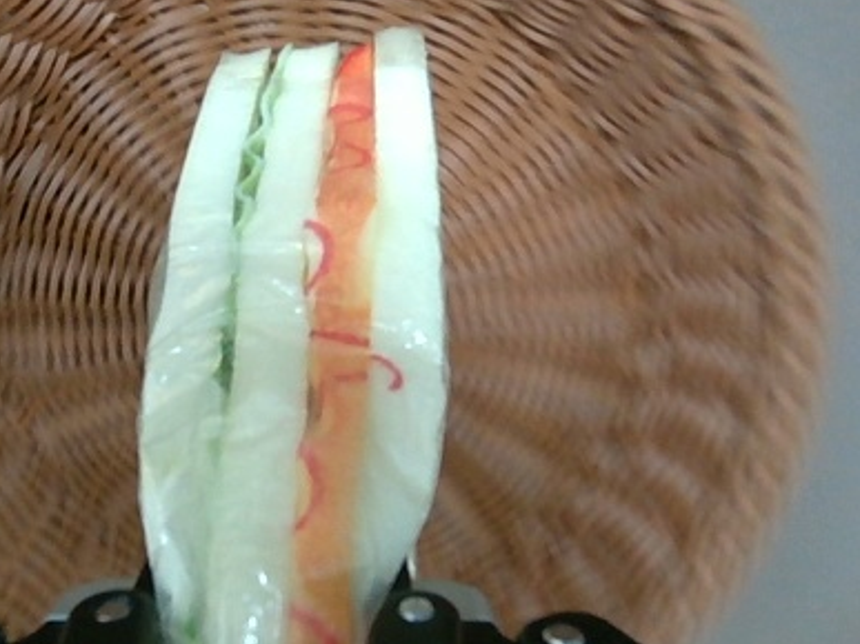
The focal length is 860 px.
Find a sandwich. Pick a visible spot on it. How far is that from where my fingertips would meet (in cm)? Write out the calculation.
Where the fingertips would meet: pixel (291, 542), depth: about 16.3 cm
Sandwich: pixel (296, 367), depth: about 13.9 cm
Ahead = object depth - fingertip depth = 13.9 - 16.3 = -2.4 cm
Right of the fingertips: about 0.3 cm
Down from the fingertips: about -3.6 cm
Distance = sqrt(ahead^2 + right^2 + down^2) = sqrt((-2.4)^2 + 0.3^2 + (-3.6)^2) = 4.3 cm
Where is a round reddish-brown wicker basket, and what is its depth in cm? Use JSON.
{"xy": [596, 167], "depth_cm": 27.7}
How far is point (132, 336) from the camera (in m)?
0.288
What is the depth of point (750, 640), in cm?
31.9
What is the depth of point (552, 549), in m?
0.286
